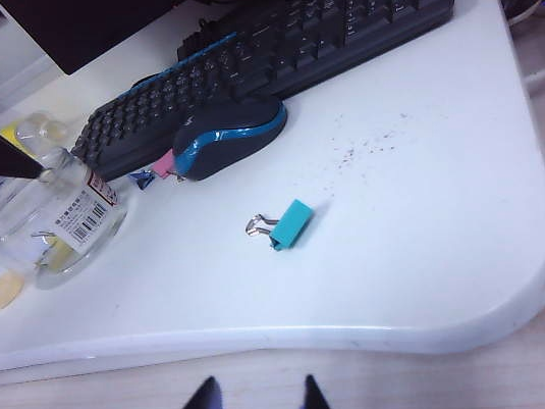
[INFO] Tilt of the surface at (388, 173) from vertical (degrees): 90
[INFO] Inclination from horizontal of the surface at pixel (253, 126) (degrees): 44
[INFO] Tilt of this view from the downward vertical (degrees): 58
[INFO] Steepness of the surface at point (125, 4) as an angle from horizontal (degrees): 88
